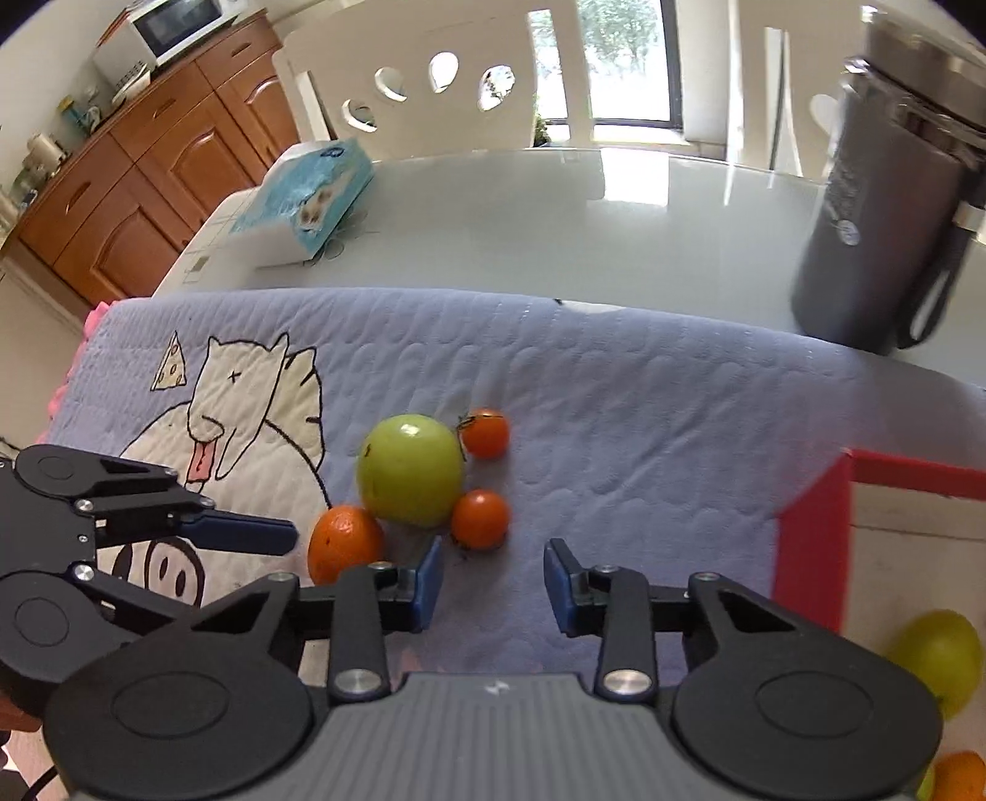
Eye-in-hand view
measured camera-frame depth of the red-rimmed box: 5 inches
